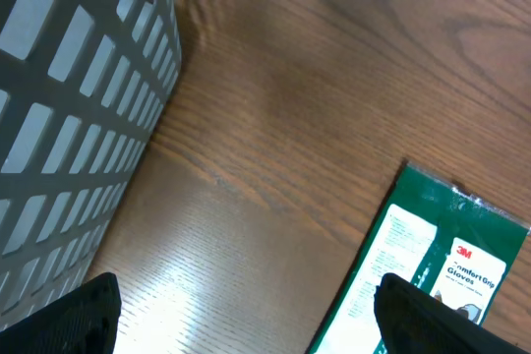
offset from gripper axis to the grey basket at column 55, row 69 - 6.5 centimeters left, then 5.8 centimeters up
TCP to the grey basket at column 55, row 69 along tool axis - 4.3 centimeters
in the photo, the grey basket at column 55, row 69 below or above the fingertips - above
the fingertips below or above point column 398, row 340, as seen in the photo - above
